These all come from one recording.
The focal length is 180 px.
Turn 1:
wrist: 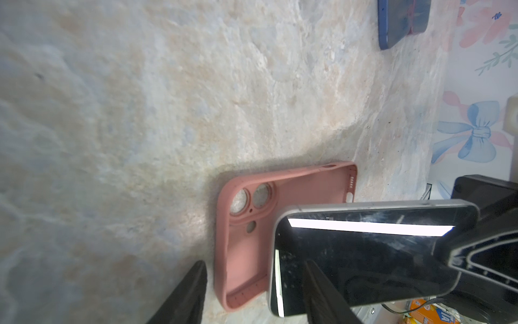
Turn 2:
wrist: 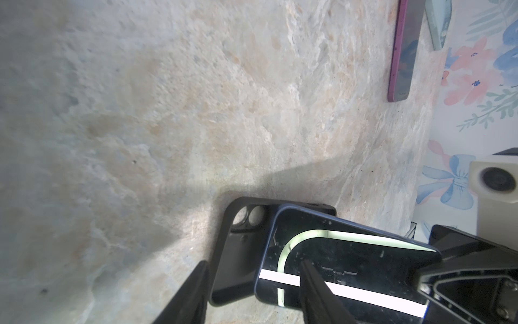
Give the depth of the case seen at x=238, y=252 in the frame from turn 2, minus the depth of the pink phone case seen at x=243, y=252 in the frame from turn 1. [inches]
1.0 inches
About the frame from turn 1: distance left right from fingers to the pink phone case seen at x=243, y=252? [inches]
Left by 0.2 inches
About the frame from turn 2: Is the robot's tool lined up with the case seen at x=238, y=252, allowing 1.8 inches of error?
Yes
